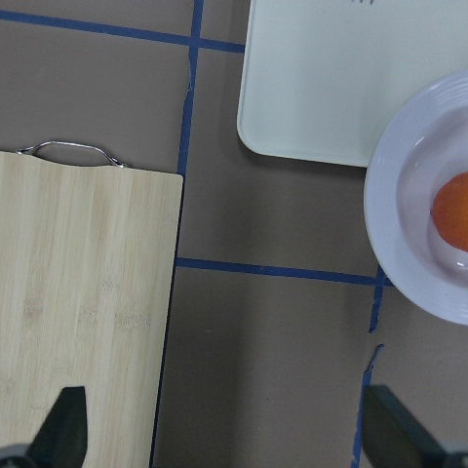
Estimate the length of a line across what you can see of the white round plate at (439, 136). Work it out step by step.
Real size ≈ 19.6 cm
Edge pixels: (429, 86), (429, 312)
Size in pixels = 312 − 86 = 226 px
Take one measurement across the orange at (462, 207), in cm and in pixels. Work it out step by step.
Real size ≈ 6.7 cm
Edge pixels: (462, 174), (462, 249)
Size in pixels = 249 − 174 = 75 px
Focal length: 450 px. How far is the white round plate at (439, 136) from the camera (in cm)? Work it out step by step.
Distance = focal length × real size / size in pixels = 450 × 19.6 / 226 = 39.0 cm
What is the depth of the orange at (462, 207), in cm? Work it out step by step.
Distance = focal length × real size / size in pixels = 450 × 6.7 / 75 = 40.2 cm
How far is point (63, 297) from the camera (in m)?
0.48
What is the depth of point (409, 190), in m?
0.41
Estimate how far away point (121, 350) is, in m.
0.49
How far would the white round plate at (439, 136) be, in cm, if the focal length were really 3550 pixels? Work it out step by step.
Distance = focal length × real size / size in pixels = 3550 × 19.6 / 226 = 307.9 cm
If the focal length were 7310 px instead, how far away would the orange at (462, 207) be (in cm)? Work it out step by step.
Distance = focal length × real size / size in pixels = 7310 × 6.7 / 75 = 653.0 cm
